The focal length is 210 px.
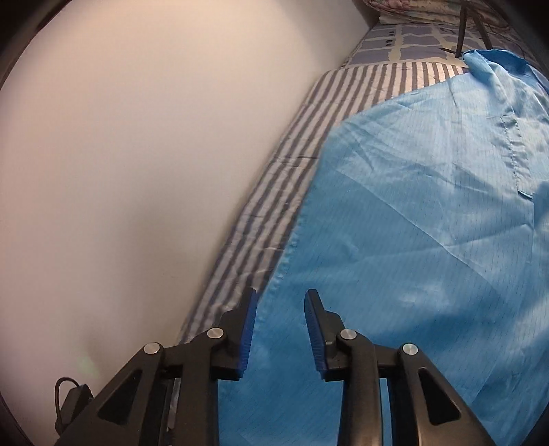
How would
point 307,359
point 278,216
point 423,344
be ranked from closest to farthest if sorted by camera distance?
point 423,344, point 307,359, point 278,216

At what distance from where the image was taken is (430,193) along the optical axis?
0.18 metres

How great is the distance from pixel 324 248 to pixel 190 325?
22.6cm

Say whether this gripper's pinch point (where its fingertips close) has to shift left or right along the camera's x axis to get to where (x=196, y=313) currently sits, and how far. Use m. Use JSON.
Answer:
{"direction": "left", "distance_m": 0.120}

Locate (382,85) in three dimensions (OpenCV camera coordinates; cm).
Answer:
(19.7, -28.2, 27.9)

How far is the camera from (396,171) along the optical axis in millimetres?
208

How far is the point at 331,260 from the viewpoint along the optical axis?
0.21 metres

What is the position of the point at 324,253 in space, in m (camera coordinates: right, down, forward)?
(0.051, 0.017, 0.219)

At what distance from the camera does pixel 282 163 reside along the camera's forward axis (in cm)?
31.3

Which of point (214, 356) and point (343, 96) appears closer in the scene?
point (214, 356)

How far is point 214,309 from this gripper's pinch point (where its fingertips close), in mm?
171

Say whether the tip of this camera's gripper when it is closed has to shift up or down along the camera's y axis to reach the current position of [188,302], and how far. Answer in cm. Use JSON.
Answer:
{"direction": "down", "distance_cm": 6.6}

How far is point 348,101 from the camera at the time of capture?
31.0 cm

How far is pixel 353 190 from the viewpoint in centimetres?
23.0

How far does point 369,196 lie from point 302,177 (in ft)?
0.33

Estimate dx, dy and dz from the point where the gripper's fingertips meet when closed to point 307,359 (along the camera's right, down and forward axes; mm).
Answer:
(29, 82, 50)

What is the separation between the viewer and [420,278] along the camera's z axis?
0.515 feet

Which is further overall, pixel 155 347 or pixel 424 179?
pixel 424 179

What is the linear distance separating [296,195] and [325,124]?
148mm

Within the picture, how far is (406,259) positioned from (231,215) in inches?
10.01

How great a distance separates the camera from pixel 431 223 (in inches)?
6.58

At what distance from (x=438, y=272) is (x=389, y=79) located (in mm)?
367

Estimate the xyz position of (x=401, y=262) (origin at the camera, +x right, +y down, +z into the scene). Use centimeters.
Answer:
(11.7, 2.4, 17.2)

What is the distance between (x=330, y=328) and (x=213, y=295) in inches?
8.96

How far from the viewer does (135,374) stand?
52 mm

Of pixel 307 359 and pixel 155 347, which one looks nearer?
pixel 155 347

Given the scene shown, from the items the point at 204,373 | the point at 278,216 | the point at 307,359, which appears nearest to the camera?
the point at 204,373
